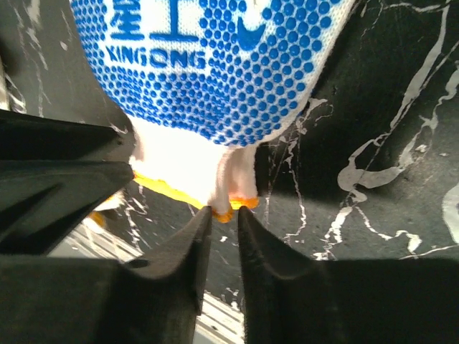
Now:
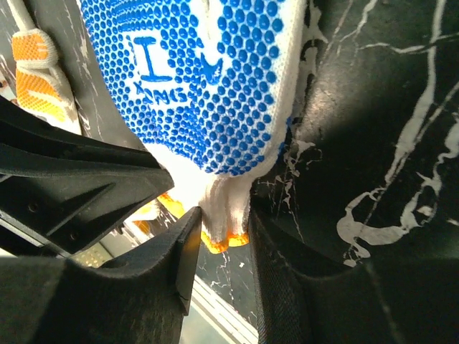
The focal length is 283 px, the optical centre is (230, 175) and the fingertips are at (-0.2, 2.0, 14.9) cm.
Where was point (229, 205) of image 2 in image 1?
[233, 175]
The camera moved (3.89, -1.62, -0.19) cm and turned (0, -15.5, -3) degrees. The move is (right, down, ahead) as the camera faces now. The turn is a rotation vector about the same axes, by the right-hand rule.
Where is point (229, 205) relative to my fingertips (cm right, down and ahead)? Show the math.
Match in image 1: (233, 175)
Lens distortion: small
Corrected for the turn = (233, 175) rotated by (0, 15.5, 3) degrees = (312, 177)
Parallax in x = 312 - 229 = 83 px
Pixels from centre = 312 - 230 = 82 px
Depth = (focal length × move right - pixels from centre × move ahead) / parallax = (283 × 3.89 - 82 × (-0.19)) / 83 = (1100.87 - (-15.58)) / 83 = 1116.45 / 83 = 13.5 cm
Right of the camera = (x - centre x) × depth / focal length = (229 - 230) × 13.5 / 283 = 0.0 cm
Down from the camera = (y - centre y) × depth / focal length = (205 - 175) × 13.5 / 283 = 1.4 cm
From the fingertips = (right, down, depth) - fingertips = (0.0, 1.4, 13.5) - (-0.2, 2.0, 14.9) = (0.2, -0.6, -1.4) cm
Between the fingers? maybe
